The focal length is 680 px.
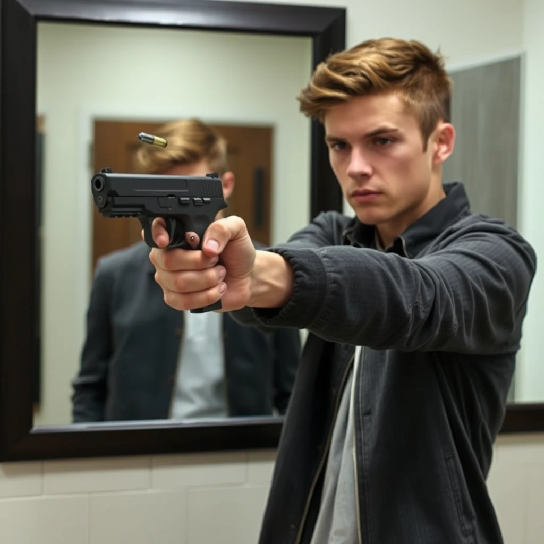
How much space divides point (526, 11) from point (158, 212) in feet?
3.83

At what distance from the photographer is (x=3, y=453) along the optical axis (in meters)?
1.24

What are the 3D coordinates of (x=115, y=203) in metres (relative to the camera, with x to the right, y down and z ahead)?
(-0.14, -0.06, 0.60)

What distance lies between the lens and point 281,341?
1439 millimetres

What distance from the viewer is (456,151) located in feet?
4.82

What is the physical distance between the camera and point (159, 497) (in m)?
1.31

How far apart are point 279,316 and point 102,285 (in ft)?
2.65

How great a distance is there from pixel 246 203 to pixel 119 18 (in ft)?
1.53

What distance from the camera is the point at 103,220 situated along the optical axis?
1479 mm

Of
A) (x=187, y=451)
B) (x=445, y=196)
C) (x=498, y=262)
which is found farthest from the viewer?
(x=187, y=451)

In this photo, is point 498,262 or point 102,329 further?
point 102,329

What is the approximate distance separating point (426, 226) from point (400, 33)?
58 centimetres

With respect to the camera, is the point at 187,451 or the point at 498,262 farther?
the point at 187,451

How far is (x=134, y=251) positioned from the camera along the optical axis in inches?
56.7

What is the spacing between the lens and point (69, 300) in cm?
144

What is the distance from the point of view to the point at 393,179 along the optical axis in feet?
3.33

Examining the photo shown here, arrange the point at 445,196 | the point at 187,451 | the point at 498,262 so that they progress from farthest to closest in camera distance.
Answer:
1. the point at 187,451
2. the point at 445,196
3. the point at 498,262

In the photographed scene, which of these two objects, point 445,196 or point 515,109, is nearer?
point 445,196

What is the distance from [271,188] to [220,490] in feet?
2.12

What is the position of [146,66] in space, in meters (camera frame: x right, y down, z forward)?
(-0.27, -0.44, 1.46)

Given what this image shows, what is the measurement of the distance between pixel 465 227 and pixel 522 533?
83 centimetres

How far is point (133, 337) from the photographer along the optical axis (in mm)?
1388

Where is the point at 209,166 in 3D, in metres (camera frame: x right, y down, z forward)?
(-0.13, -0.22, 1.41)
